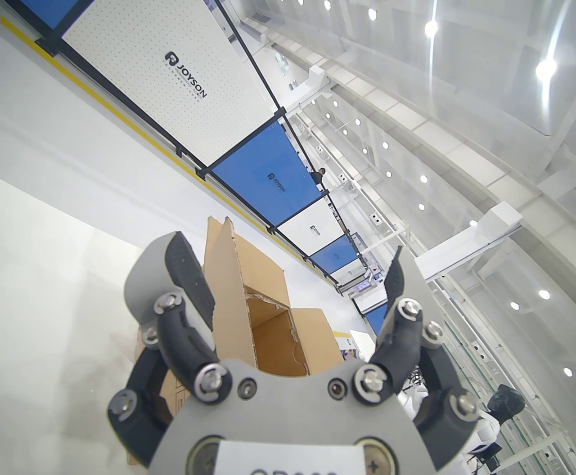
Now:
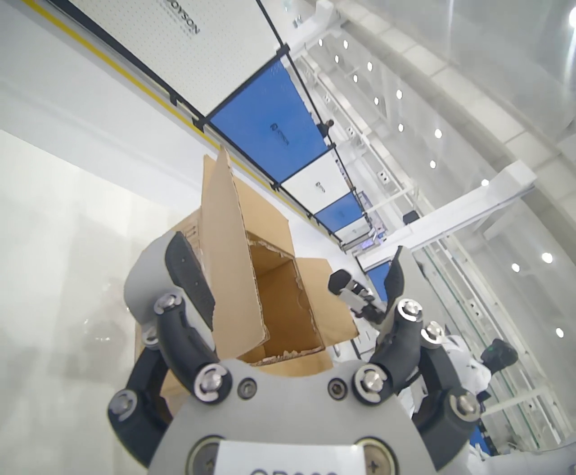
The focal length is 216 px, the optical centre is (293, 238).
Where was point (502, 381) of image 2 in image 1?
[515, 430]
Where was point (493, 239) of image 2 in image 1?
[489, 278]
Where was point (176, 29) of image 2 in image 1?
[185, 92]
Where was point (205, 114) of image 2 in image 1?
[207, 164]
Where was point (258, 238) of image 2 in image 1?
[255, 291]
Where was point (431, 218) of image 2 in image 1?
[425, 258]
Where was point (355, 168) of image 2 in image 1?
[348, 211]
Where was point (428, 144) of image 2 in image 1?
[415, 188]
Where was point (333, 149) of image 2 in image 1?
[326, 195]
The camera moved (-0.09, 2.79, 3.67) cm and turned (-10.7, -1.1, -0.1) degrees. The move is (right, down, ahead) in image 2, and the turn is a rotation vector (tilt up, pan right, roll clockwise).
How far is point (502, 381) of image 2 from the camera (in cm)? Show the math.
In image 1: (515, 430)
Lens distortion: too large to triangulate
Depth ≈ 675.1 cm
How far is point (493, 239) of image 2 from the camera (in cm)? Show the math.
In image 1: (489, 278)
Lens distortion: too large to triangulate
Depth ≈ 790.0 cm
